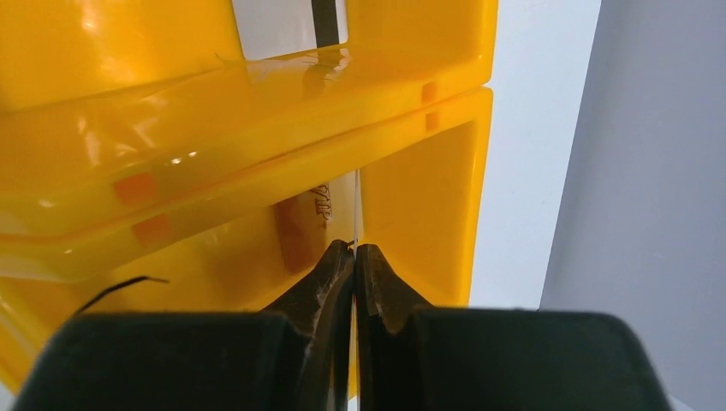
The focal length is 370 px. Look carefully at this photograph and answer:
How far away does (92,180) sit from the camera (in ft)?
0.249

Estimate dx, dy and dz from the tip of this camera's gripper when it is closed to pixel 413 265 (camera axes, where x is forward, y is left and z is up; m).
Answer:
(0.055, -0.032, -0.015)

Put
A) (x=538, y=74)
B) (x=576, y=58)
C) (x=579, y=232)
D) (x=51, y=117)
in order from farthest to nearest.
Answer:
1. (x=579, y=232)
2. (x=576, y=58)
3. (x=538, y=74)
4. (x=51, y=117)

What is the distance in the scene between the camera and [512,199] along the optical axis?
0.361 m

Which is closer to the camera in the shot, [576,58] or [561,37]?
[561,37]

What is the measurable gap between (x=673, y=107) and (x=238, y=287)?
41.5 centimetres

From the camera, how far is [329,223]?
0.587 ft

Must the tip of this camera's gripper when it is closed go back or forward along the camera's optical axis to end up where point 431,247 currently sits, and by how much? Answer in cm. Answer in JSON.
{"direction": "forward", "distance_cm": 4.0}

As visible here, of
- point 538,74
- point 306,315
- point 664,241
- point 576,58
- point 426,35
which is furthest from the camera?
point 664,241

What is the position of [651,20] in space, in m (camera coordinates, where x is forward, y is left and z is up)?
(0.334, -0.267, 0.168)

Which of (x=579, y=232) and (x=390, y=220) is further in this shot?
(x=579, y=232)

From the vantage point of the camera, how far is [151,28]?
13.2 cm

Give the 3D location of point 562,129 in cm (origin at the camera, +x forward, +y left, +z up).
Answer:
(37.0, -20.4, 7.5)

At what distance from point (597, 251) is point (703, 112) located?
200 mm

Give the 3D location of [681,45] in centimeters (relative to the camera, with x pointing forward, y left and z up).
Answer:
(32.5, -28.5, 14.1)

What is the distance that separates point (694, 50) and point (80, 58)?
441mm

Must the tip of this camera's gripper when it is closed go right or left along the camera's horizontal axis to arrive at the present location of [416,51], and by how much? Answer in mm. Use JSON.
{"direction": "right", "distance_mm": 26}

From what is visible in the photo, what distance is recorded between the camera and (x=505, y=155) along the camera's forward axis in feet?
1.055

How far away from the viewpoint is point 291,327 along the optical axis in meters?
0.040

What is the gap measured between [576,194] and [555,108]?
0.164m

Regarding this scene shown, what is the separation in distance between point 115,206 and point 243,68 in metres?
0.092

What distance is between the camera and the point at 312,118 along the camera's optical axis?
0.104 m

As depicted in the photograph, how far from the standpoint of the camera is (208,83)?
0.135 m

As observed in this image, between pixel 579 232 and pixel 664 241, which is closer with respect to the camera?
pixel 664 241

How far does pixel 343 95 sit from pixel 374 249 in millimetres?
52

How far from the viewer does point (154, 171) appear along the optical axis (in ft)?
0.272

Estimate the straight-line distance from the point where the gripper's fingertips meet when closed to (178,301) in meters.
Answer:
0.084
